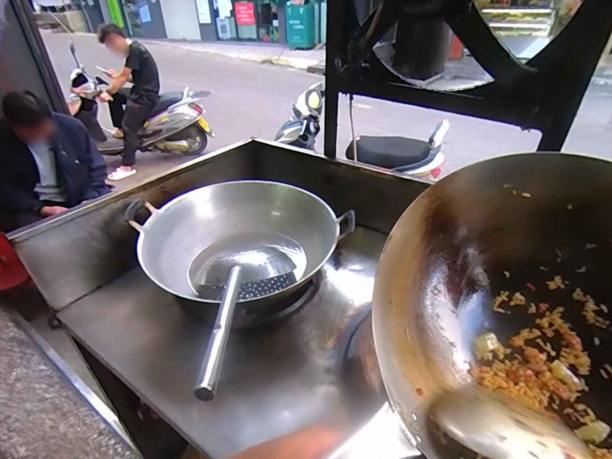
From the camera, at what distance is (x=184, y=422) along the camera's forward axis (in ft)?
1.724

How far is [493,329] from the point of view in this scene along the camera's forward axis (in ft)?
1.372

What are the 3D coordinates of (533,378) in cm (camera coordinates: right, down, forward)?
(25.5, 16.7, 38.8)

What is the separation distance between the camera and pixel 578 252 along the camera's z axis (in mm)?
415

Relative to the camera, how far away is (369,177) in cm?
84.6

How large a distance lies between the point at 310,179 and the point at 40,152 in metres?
1.272

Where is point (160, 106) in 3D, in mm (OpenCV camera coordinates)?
(-1091, -922, 2633)

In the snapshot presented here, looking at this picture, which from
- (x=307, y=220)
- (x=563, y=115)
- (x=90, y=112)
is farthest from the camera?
(x=90, y=112)

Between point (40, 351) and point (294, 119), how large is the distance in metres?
1.973

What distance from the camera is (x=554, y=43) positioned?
1.809 ft

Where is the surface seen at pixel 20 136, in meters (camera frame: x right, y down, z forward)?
(-1.126, -0.368, 1.385)

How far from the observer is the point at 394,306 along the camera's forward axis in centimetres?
38.6

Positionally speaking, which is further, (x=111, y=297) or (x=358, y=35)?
(x=111, y=297)

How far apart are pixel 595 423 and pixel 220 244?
712 millimetres

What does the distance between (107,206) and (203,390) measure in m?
0.469

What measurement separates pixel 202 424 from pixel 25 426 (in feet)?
3.586

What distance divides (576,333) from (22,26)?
1965mm

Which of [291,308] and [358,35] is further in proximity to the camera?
[291,308]

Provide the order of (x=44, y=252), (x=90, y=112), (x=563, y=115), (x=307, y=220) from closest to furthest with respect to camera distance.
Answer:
(x=563, y=115), (x=44, y=252), (x=307, y=220), (x=90, y=112)

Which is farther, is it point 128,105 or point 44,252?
point 128,105

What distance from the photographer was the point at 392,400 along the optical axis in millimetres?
325

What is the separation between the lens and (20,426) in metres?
1.187

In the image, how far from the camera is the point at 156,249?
2.338ft
